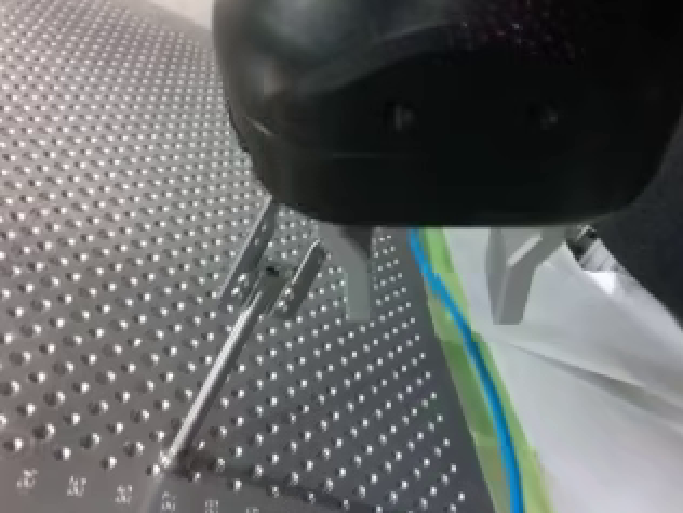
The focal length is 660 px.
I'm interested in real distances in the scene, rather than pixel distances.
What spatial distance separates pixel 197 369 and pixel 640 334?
1.831ft

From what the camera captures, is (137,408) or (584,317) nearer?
(137,408)

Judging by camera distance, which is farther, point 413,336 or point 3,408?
point 413,336

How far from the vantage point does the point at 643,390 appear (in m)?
0.614

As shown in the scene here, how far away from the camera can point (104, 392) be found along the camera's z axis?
334mm

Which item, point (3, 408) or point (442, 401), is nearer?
point (3, 408)

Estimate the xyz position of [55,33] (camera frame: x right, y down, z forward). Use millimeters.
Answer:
(-260, -202, 625)

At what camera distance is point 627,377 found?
0.615 meters

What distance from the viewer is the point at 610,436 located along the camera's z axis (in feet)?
1.705

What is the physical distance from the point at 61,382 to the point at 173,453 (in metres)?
0.066

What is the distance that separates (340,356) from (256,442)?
0.103 metres

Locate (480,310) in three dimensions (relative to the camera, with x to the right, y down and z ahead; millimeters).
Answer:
(125, 49, 582)

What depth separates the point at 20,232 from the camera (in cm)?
39.9

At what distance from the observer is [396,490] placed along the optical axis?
1.207 ft

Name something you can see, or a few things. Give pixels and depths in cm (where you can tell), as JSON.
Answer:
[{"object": "cable", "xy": [470, 353]}, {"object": "thin post", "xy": [215, 375], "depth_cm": 29.0}, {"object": "forked clip", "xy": [275, 280], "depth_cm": 26.1}]

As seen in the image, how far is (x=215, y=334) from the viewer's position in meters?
0.402

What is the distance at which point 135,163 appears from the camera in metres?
0.513

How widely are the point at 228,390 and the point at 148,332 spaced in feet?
0.189
